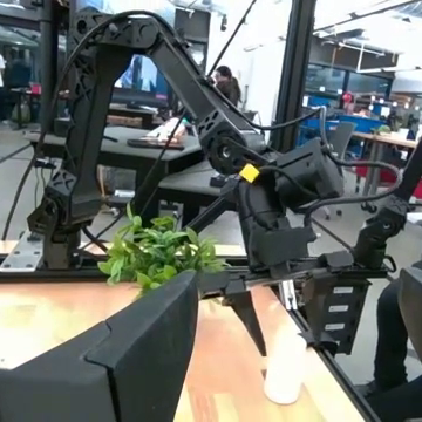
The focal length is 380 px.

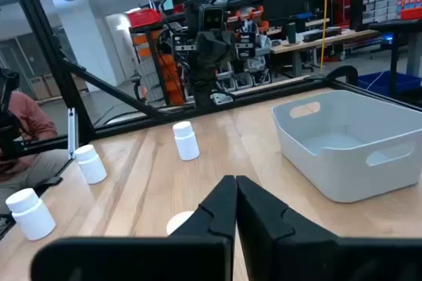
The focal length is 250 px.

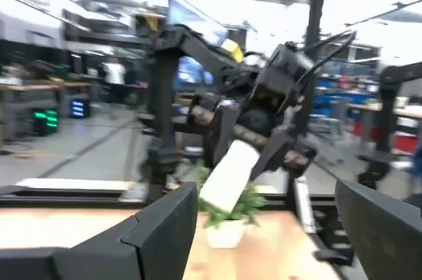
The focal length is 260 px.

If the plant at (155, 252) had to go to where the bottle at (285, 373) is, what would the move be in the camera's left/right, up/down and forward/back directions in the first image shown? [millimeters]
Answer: Right 161 mm, then down 153 mm, then forward 6 mm.
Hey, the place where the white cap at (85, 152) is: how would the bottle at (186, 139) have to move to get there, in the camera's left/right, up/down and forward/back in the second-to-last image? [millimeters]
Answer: Left 191 mm, then down 24 mm, then back 10 mm.
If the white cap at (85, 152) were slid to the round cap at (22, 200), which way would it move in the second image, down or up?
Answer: Down.
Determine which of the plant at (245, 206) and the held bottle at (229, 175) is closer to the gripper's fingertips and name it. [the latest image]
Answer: The held bottle.
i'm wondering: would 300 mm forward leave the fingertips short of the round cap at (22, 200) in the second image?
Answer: No.
